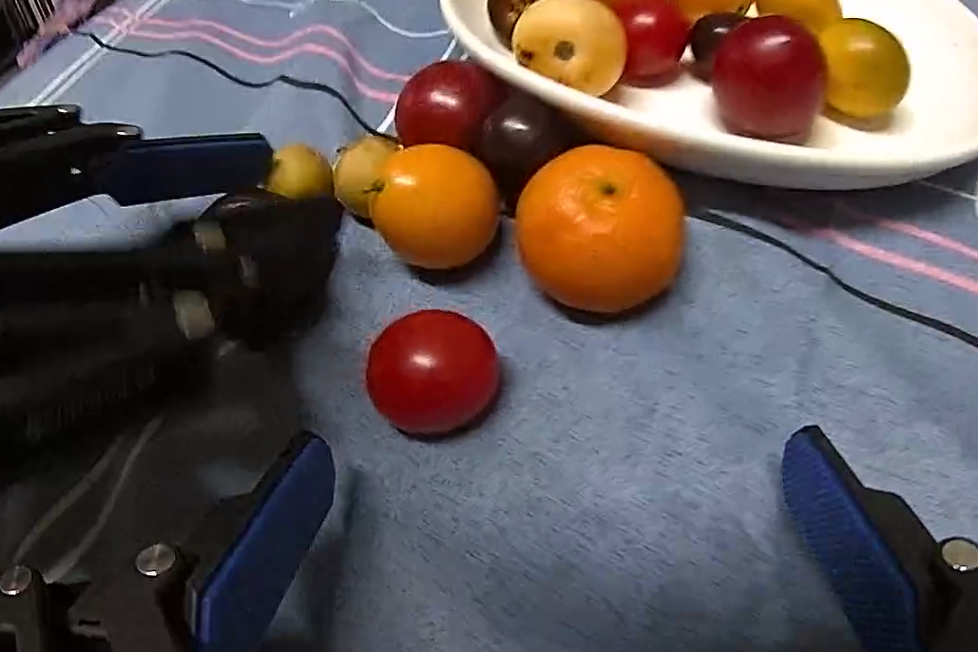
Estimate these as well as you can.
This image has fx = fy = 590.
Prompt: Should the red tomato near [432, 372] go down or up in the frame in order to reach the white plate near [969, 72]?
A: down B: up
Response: B

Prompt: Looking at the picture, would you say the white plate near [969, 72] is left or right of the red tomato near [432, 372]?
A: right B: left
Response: A

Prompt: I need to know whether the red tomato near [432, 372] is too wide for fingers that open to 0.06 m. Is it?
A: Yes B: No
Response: B

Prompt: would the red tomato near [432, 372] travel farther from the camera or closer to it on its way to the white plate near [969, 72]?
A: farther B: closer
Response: A

